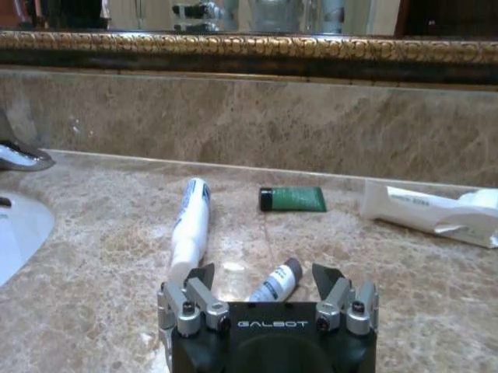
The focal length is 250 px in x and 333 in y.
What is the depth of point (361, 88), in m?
0.421
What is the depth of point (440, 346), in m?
0.218
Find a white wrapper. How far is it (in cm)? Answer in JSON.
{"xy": [433, 211], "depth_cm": 32.1}
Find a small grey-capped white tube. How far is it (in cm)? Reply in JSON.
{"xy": [276, 283], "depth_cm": 24.2}
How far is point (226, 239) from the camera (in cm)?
32.5
